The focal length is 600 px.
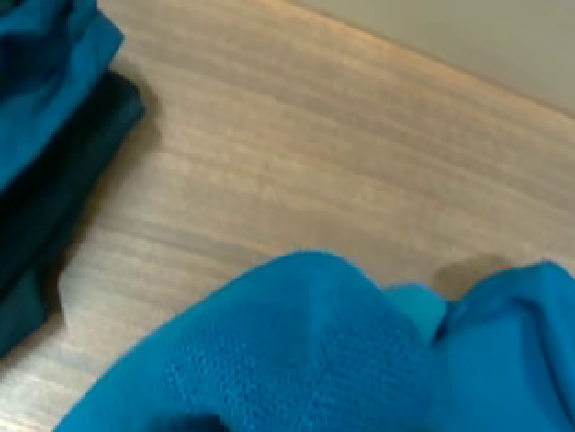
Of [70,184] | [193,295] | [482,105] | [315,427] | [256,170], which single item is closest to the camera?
[315,427]

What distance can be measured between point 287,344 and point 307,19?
1.487ft

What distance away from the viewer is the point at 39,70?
13.04 inches

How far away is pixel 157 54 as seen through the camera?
1.497ft

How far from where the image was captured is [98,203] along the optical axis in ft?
1.34

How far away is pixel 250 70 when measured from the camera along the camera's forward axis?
47.4 centimetres

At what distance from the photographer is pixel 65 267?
1.274 feet

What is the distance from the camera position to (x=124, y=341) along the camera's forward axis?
1.259 feet

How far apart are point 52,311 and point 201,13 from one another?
0.851 feet

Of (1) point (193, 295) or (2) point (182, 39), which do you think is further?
(2) point (182, 39)

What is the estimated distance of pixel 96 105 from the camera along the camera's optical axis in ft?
1.24

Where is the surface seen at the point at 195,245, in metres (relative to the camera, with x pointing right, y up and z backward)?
(-0.064, -0.020, -0.416)

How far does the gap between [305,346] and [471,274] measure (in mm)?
400

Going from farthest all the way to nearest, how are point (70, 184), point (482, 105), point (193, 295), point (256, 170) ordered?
point (482, 105) > point (256, 170) > point (193, 295) > point (70, 184)

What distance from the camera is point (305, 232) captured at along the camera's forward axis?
442 millimetres

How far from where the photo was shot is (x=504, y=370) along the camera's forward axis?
0.43 metres

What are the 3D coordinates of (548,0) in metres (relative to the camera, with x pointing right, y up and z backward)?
(0.193, 0.159, -0.436)

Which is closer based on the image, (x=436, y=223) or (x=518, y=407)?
(x=518, y=407)

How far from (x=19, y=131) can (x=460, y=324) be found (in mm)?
317

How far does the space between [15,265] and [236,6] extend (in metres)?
0.28

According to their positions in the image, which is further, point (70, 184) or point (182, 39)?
point (182, 39)

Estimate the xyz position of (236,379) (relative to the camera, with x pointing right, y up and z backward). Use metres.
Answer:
(-0.008, -0.024, -0.088)

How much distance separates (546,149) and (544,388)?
210 millimetres
